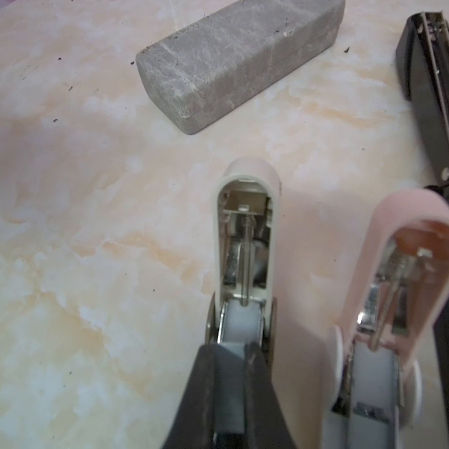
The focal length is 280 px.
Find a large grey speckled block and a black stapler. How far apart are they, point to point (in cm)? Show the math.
Large grey speckled block: at (240, 48), depth ≈ 18.9 cm
Black stapler: at (445, 118), depth ≈ 14.9 cm
Gap in the image plane ≈ 12.2 cm
Depth gap = 18.9 − 14.9 = 4.0 cm
Total distance = √(gap in the image plane² + depth gap²) = √(12.2² + 4.0²) = 12.8 cm
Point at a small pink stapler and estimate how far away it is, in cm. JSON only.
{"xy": [402, 219], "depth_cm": 7.4}
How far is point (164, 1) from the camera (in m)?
0.321
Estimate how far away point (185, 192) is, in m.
0.174
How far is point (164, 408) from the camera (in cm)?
11.6
